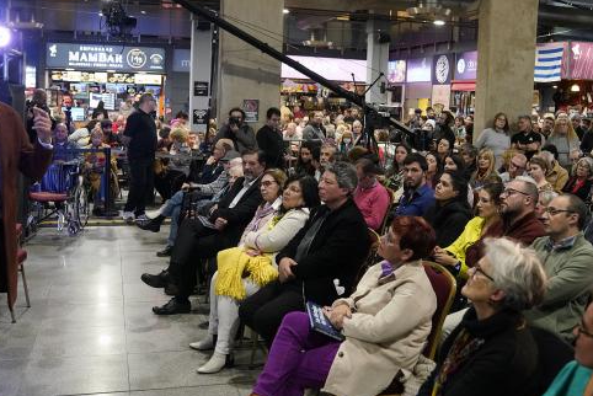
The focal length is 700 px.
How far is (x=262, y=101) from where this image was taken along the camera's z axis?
9799 millimetres

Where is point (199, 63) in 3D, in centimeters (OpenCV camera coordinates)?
(-206, -290, 1528)

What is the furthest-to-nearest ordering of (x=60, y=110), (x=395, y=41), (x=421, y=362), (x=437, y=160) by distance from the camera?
(x=395, y=41) → (x=60, y=110) → (x=437, y=160) → (x=421, y=362)

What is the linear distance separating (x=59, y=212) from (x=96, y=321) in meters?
3.38

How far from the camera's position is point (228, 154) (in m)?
7.58

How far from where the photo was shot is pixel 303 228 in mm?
4226

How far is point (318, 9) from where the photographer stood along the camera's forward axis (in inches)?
496

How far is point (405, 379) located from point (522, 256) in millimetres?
982

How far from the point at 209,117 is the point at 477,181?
5165 mm

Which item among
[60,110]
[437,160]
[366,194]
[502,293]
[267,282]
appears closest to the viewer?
[502,293]

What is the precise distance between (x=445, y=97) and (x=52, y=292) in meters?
14.5

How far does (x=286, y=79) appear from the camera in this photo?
19.0 m

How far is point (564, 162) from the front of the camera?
9172 mm

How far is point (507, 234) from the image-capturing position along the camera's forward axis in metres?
3.99

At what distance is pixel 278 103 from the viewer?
9892mm

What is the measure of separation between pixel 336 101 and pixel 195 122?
9034 mm

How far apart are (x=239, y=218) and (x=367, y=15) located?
9.85 m

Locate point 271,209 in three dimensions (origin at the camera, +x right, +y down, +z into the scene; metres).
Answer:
(-0.16, 0.08, 4.65)

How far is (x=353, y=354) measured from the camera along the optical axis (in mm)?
2870

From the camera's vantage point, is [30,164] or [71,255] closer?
[30,164]

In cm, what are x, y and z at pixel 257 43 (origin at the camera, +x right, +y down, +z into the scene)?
(-51, -204, 931)

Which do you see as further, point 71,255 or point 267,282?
point 71,255

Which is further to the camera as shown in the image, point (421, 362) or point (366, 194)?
point (366, 194)
